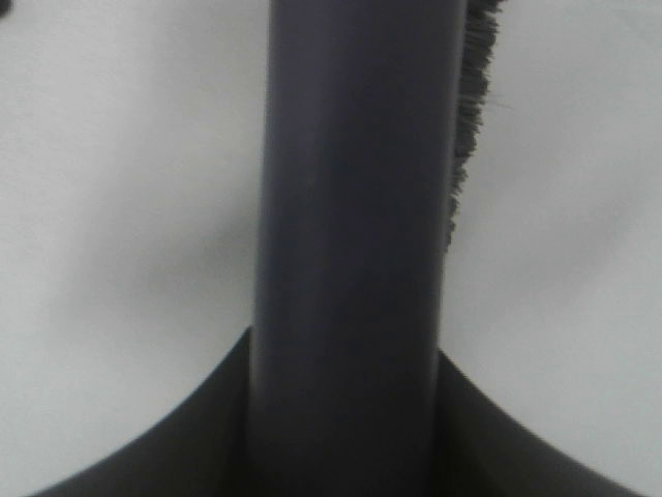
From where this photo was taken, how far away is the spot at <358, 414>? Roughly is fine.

About 81mm.

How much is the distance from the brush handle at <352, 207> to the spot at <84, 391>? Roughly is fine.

About 121mm.

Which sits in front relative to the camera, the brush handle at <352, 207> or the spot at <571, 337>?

The brush handle at <352, 207>.

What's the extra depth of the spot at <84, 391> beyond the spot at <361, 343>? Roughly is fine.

About 77mm.

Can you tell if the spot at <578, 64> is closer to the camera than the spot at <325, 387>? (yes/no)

No.

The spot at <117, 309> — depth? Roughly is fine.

About 152mm.

